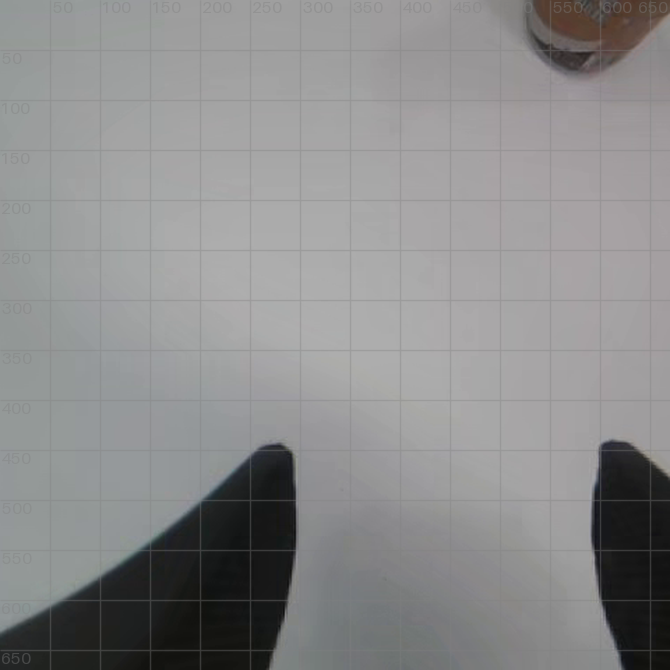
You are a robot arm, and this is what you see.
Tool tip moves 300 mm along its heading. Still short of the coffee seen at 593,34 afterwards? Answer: No.
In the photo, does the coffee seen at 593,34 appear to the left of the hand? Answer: No.
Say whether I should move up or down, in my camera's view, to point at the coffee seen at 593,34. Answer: Up.
